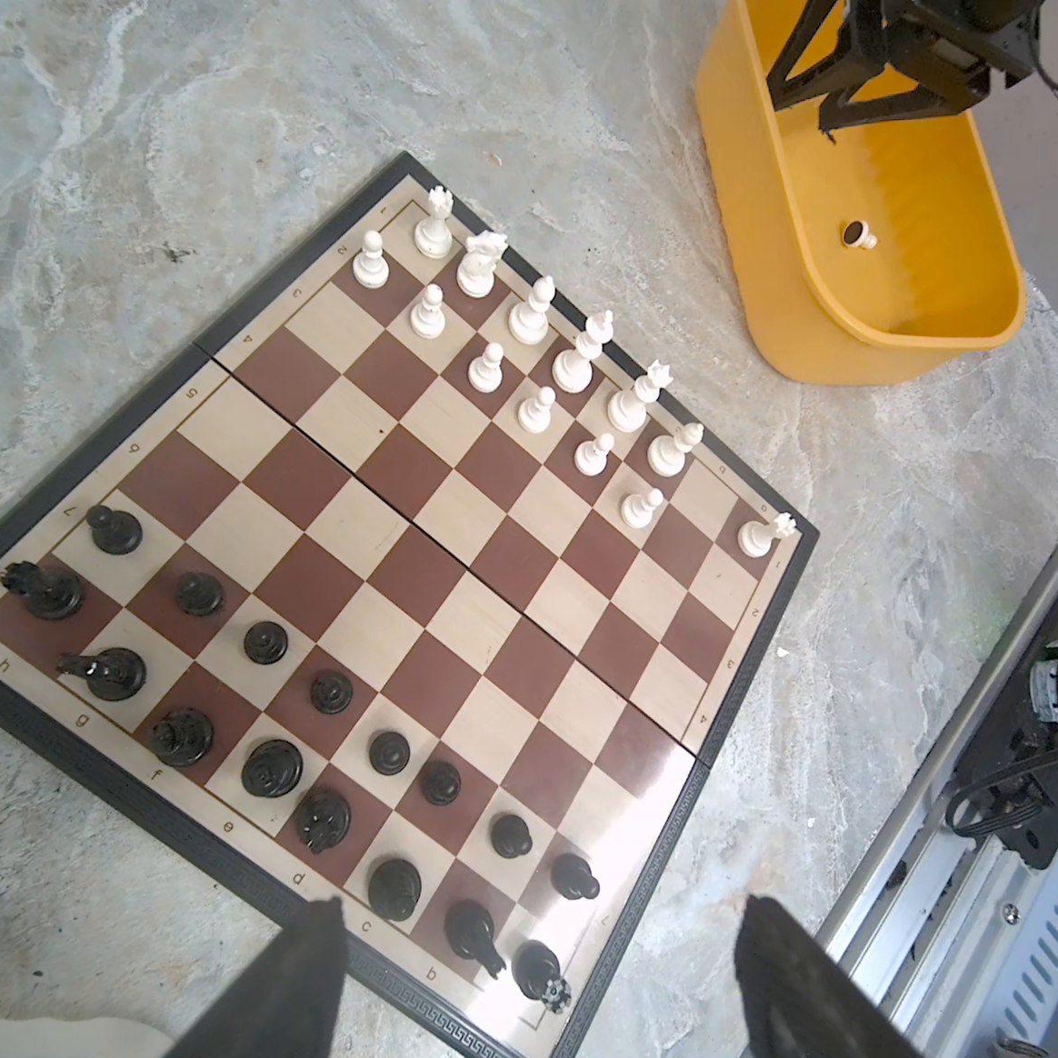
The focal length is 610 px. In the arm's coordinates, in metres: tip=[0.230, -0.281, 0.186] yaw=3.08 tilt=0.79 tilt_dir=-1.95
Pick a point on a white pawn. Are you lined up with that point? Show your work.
White pawn: pixel (527, 320)
Where the gripper would land if lowered straight down: (411, 830)
Offset right in the image: about 0.041 m
Offset up in the image: about 0.220 m
Image right, in the arm's axes = (cos(yaw), sin(yaw)) = (cos(3.08), sin(3.08)) = (-0.998, 0.062)
Image up, in the arm's axes = (-sin(yaw), cos(yaw)) = (-0.062, -0.998)
Move = offset right * image right + offset up * image up = 0.041 * (-0.998, 0.062) + 0.220 * (-0.062, -0.998) = (-0.055, -0.217) m
Target = tip + move = (0.230, -0.281) + (-0.055, -0.217) = (0.175, -0.498) m
Length of the move = sqrt((-0.055)^2 + (-0.217)^2) = 0.224 m
Lined up (within 0.02 m)? 0.224 >= 0.02, so no
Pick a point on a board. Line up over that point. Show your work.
Board: pixel (551, 642)
Where the gripper would land if lowered straight down: (411, 830)
Offset right in the image: about 0.058 m
Offset up in the image: about 0.074 m
Image right, in the arm's axes = (cos(yaw), sin(yaw)) = (cos(3.08), sin(3.08)) = (-0.998, 0.062)
Image up, in the arm's axes = (-sin(yaw), cos(yaw)) = (-0.062, -0.998)
Move = offset right * image right + offset up * image up = 0.058 * (-0.998, 0.062) + 0.074 * (-0.062, -0.998) = (-0.062, -0.070) m
Target = tip + move = (0.230, -0.281) + (-0.062, -0.070) = (0.168, -0.351) m
Length of the move = sqrt((-0.062)^2 + (-0.070)^2) = 0.094 m
Lined up already (within 0.02 m)? 0.094 >= 0.02, so no
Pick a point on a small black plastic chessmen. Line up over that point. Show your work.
Small black plastic chessmen: pixel (48, 593)
Where the gripper would land if lowered straight down: (411, 830)
Offset right in the image: about -0.130 m
Offset up in the image: about 0.078 m
Image right, in the arm's axes = (cos(yaw), sin(yaw)) = (cos(3.08), sin(3.08)) = (-0.998, 0.062)
Image up, in the arm's axes = (-sin(yaw), cos(yaw)) = (-0.062, -0.998)
Move = offset right * image right + offset up * image up = -0.130 * (-0.998, 0.062) + 0.078 * (-0.062, -0.998) = (0.125, -0.086) m
Target = tip + move = (0.230, -0.281) + (0.125, -0.086) = (0.355, -0.367) m
Length of the move = sqrt(0.125^2 + (-0.086)^2) = 0.152 m
Lined up already (within 0.02 m)? 0.152 >= 0.02, so no
